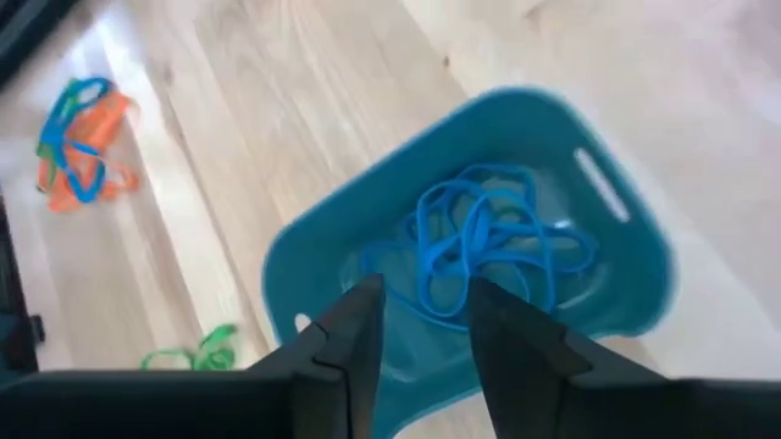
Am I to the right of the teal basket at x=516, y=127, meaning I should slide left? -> no
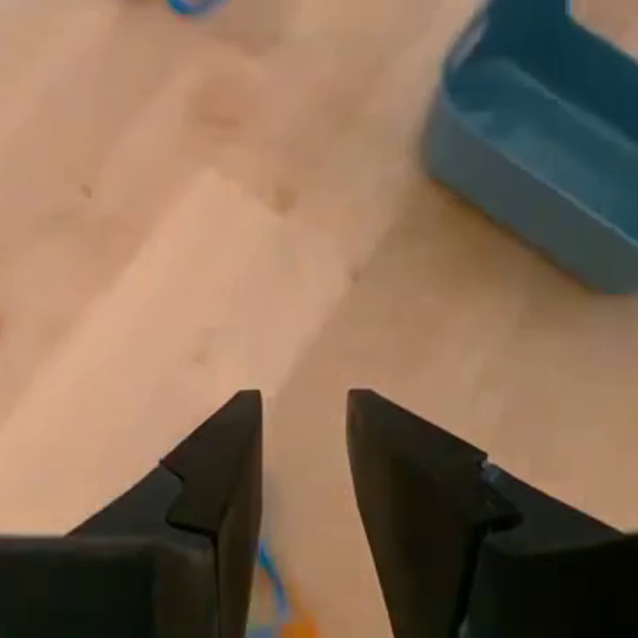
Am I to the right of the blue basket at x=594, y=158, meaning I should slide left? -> no
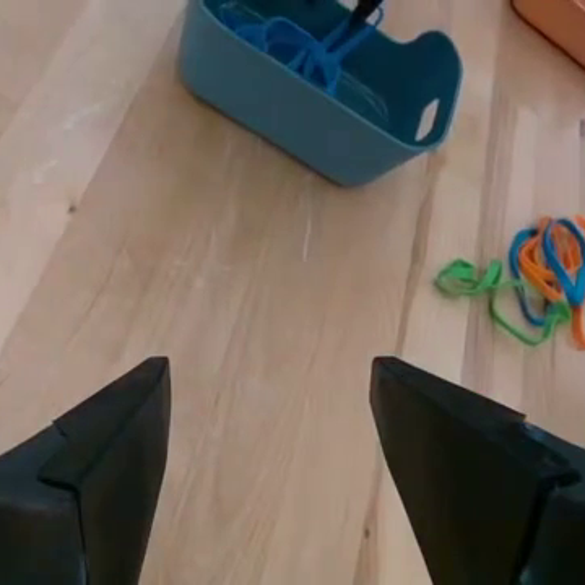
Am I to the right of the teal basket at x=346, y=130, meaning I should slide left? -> no
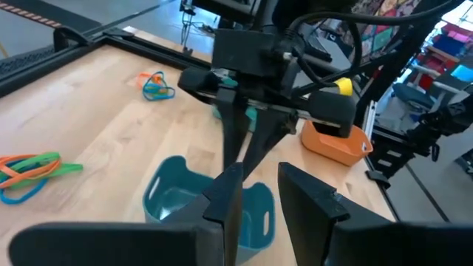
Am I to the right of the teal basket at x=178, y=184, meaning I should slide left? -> yes
